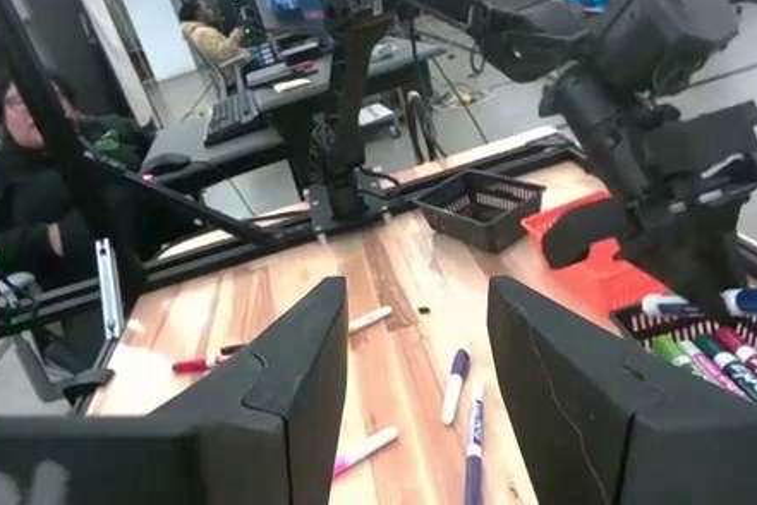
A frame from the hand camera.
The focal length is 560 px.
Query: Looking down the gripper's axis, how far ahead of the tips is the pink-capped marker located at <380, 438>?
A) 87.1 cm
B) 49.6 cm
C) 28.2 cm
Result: C) 28.2 cm
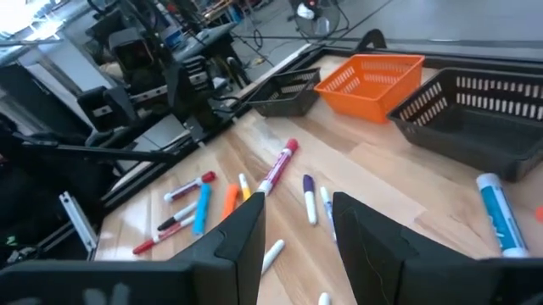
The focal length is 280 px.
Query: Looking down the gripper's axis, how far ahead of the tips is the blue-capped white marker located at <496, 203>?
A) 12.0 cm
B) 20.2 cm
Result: A) 12.0 cm
